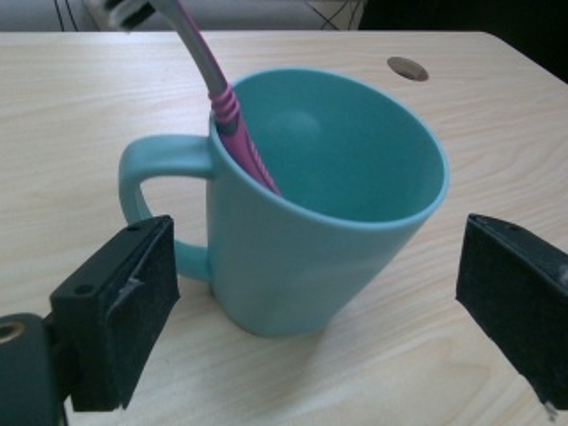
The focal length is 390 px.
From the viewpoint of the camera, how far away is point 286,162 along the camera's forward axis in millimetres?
192

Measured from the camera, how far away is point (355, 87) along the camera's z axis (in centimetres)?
16.7

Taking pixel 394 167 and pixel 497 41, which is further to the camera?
pixel 497 41

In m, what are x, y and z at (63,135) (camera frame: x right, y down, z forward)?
(-0.140, -0.049, 0.240)

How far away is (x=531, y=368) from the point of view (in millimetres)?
73

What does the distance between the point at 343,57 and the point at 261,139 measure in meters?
0.275

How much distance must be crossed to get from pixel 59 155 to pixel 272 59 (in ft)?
0.712

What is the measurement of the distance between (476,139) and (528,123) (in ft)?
0.321

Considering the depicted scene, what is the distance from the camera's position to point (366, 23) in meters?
1.417

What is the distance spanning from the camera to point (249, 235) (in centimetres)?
12.7

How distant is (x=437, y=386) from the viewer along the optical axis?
0.192 metres

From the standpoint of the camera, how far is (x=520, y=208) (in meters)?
0.308

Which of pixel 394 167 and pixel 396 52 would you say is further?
pixel 396 52

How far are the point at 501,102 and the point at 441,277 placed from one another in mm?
290

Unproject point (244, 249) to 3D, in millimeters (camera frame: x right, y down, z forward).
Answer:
(-14, 13, 136)

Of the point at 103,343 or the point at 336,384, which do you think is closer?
the point at 103,343

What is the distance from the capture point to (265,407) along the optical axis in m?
0.166

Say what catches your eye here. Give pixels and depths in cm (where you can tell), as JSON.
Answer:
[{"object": "teal mug", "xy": [322, 213]}, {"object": "pink toothbrush", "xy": [215, 87], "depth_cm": 11.3}]
